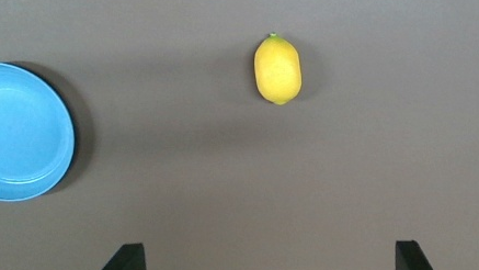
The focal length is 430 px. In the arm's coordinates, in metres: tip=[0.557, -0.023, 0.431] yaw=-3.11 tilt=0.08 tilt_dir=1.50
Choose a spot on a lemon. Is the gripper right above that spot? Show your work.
Lemon: pixel (276, 63)
Going straight down, the gripper lands at: (290, 82)
Error right in the image: about -0.016 m
Error up in the image: about 0.025 m
Image right, in the arm's axes = (cos(yaw), sin(yaw)) = (cos(-3.11), sin(-3.11)) = (-1.000, -0.032)
Image up, in the arm's axes = (-sin(yaw), cos(yaw)) = (0.032, -1.000)
Move = error right * image right + error up * image up = -0.016 * (-1.000, -0.032) + 0.025 * (0.032, -1.000) = (0.017, -0.024) m
Goal = tip + move = (0.557, -0.023) + (0.017, -0.024) = (0.574, -0.047) m
Length of the move = sqrt(0.017^2 + (-0.024)^2) = 0.029 m
Lined up (within 0.02 m)? 0.029 >= 0.02, so no
